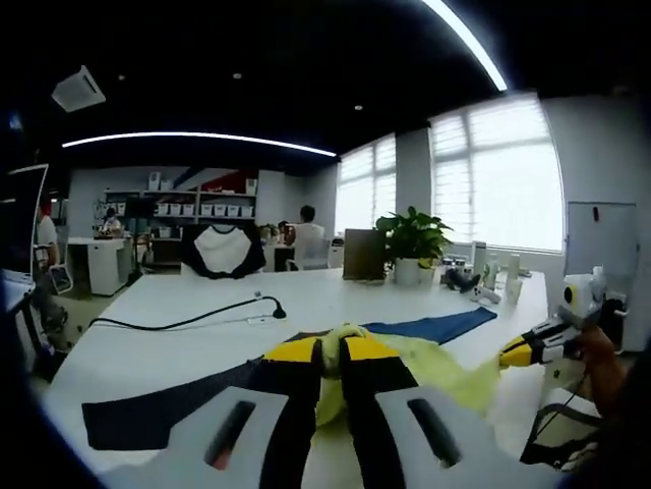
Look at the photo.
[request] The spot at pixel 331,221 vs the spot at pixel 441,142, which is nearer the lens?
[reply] The spot at pixel 441,142
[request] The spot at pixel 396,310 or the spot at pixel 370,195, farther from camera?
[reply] The spot at pixel 370,195
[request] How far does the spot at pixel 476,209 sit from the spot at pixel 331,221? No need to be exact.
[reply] ~3.2 metres
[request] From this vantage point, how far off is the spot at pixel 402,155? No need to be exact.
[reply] ~3.0 metres
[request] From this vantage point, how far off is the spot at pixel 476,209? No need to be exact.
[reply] ~2.1 metres
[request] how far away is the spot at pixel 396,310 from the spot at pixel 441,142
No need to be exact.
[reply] ~2.7 metres
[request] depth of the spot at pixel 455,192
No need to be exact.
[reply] ~2.3 metres
